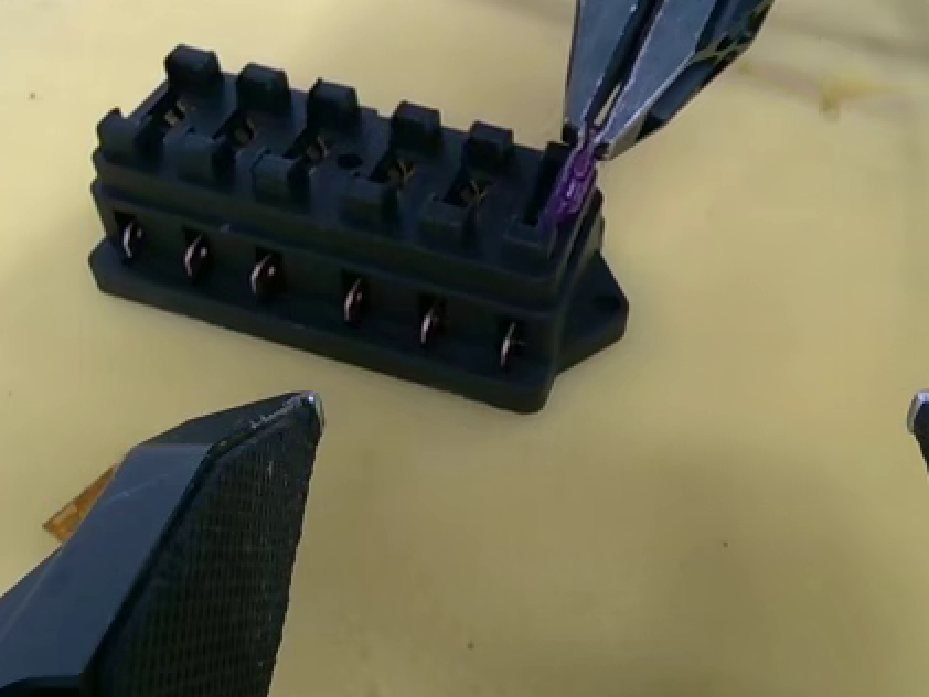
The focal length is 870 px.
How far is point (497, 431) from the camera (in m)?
0.167
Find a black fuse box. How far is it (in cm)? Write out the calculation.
Pixel: (321, 223)
Endpoints: (98, 150), (628, 304)
Apparent size = sqrt((628 - 98)^2 + (304 - 150)^2) = 552 px
Real size: about 10.6 cm
Distance = focal length * real size / apparent size = 870 * 10.6 / 552 = 16.7 cm
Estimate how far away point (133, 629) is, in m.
0.061
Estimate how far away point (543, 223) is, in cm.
15.3
